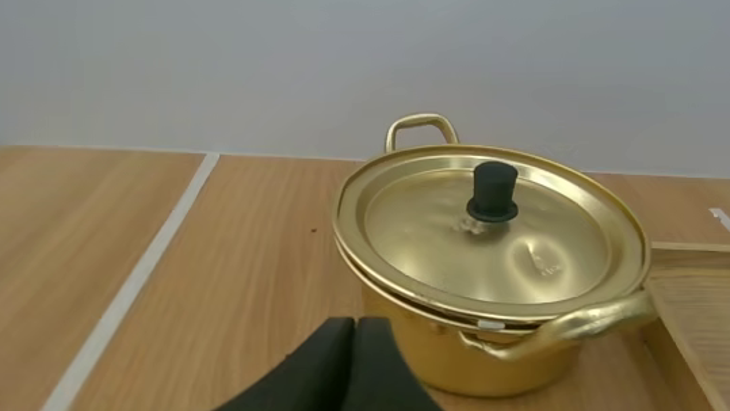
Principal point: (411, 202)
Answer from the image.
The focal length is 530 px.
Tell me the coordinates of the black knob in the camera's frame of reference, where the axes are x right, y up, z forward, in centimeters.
(4.2, 0.5, 27.3)

